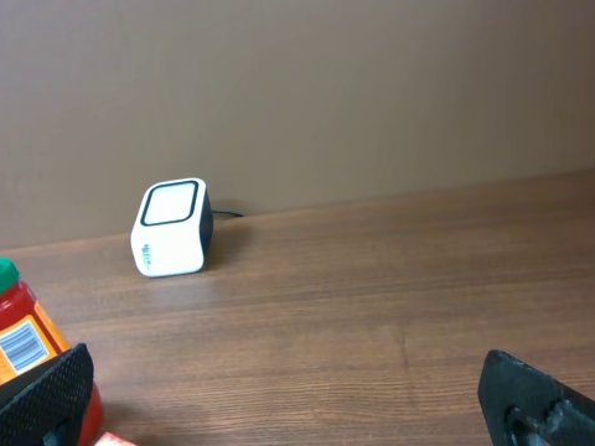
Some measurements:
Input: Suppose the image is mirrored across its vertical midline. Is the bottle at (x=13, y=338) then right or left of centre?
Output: Right
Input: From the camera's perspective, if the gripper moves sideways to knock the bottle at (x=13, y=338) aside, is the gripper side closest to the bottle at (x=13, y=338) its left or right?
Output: Left
